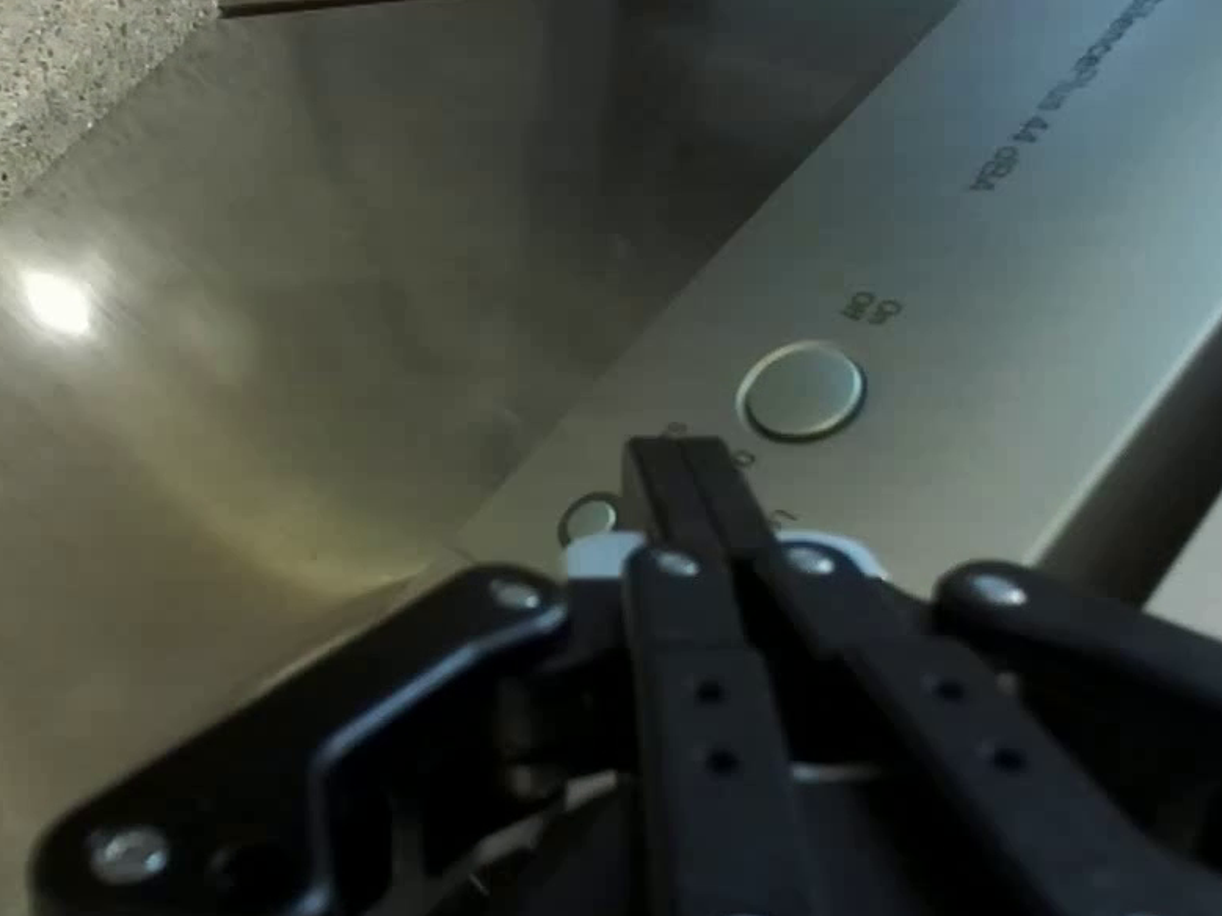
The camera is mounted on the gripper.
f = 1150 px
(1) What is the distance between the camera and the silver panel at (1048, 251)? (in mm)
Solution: Roughly 203 mm.
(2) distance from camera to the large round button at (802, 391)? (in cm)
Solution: Estimated at 20.6 cm.
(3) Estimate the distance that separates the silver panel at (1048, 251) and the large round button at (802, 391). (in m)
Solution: About 0.049 m apart.
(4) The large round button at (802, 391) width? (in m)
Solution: My estimate is 0.023 m.
